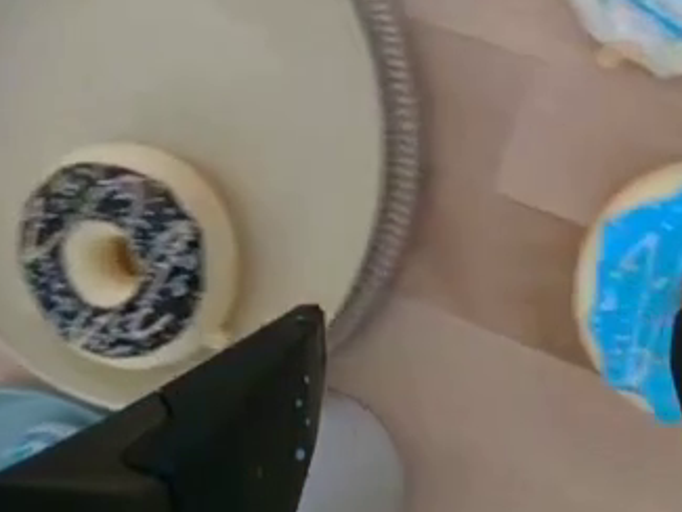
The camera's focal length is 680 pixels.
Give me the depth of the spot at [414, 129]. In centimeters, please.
The distance between the lens and the spot at [414, 129] is 23.1 cm.
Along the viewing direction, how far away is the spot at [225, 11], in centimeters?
From the lens, the spot at [225, 11] is about 25.1 cm away.
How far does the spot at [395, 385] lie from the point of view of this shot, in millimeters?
The camera sees the spot at [395, 385] at a depth of 261 mm.
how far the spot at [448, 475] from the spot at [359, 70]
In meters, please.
Measured in 3D, the distance from the spot at [448, 475] to the spot at [359, 70] is 0.153 m.
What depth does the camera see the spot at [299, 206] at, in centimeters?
The camera is separated from the spot at [299, 206] by 24.4 cm.
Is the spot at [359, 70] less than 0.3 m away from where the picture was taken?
Yep.
